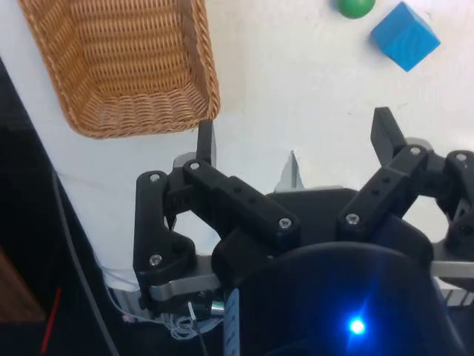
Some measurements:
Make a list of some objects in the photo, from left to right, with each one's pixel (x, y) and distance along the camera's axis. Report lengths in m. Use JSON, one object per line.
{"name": "brown wicker basket", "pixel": [116, 68], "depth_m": 0.571}
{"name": "blue block", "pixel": [405, 38], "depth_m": 0.516}

